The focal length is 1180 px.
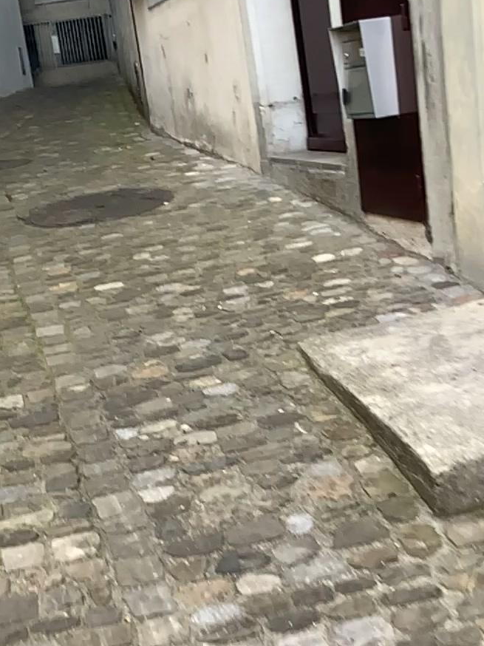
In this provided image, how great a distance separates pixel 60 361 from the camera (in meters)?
3.52

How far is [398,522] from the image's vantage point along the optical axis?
7.73ft

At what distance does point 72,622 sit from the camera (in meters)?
2.16

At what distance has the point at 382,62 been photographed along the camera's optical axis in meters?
4.06

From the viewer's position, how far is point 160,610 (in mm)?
2167

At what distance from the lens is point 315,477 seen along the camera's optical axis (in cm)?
257

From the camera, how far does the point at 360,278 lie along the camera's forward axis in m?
3.89

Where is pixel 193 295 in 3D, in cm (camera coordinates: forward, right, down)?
(399, -16, -9)

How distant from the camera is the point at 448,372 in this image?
9.35 feet

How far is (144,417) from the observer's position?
301cm
